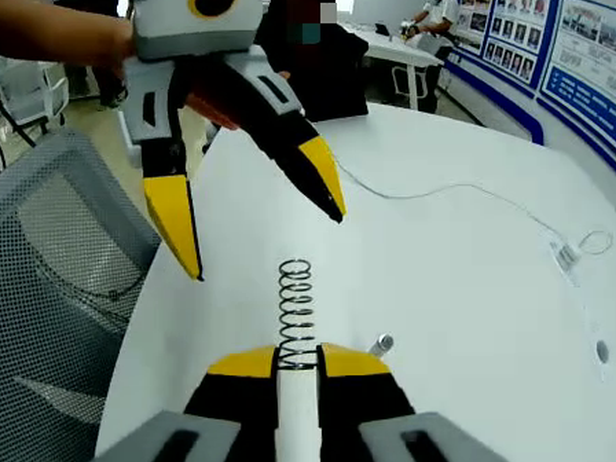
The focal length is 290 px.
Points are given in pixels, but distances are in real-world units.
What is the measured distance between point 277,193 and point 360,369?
0.315 meters

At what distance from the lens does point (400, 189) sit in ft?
1.389

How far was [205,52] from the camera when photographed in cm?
14.6

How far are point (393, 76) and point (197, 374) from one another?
94.86 inches

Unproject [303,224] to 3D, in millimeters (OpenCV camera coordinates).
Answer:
(-6, -7, 346)

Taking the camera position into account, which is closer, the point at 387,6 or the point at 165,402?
the point at 165,402

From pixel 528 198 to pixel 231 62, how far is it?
58.9 centimetres

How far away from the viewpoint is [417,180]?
44.5cm

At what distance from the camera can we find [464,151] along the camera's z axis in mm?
559

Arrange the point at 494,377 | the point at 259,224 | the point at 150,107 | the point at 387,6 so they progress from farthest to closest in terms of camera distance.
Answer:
the point at 387,6
the point at 259,224
the point at 494,377
the point at 150,107

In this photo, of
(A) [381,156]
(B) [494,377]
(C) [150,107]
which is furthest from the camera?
(A) [381,156]

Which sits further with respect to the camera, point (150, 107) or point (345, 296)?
point (345, 296)

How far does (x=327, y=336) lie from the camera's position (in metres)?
0.249

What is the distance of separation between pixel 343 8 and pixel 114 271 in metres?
4.577

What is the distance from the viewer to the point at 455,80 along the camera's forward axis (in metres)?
3.305

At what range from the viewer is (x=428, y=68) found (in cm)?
201.9

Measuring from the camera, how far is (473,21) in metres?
2.588

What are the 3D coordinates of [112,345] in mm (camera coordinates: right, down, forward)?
(-211, 130, 246)

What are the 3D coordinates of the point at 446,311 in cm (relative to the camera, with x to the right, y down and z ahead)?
(14.6, 8.7, 27.6)

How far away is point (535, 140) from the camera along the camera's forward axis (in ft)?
6.562

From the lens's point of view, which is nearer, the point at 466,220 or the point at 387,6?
the point at 466,220

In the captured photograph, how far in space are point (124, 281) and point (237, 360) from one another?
0.837ft

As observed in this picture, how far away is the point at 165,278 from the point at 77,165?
0.477ft
